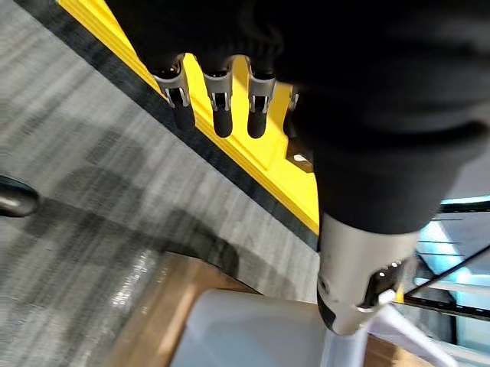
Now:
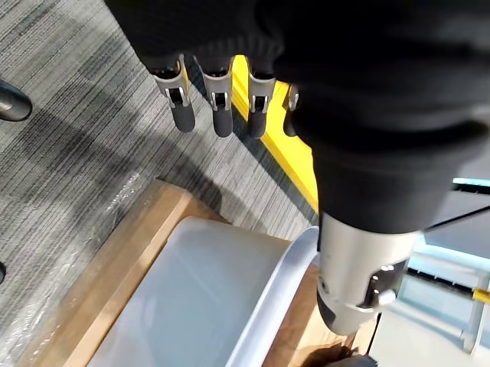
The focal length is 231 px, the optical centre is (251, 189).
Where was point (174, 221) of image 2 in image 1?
[191, 298]
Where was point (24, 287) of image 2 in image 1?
out of view
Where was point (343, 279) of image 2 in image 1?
on the gripper
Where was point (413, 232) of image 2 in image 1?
on the gripper
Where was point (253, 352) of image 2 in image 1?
out of view
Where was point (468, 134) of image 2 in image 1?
on the gripper
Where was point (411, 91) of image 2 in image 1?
on the gripper
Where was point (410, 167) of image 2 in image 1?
on the gripper
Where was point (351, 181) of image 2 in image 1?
on the gripper
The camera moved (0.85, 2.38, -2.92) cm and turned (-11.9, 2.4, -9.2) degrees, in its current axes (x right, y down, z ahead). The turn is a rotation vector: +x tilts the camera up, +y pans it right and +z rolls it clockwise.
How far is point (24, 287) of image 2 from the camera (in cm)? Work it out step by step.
In image 1: out of view, so can't triangulate
Depth ≈ 43.3 cm
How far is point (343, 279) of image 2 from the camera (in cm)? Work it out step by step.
In image 1: it moves with the camera, so can't triangulate
Depth ≈ 10.0 cm
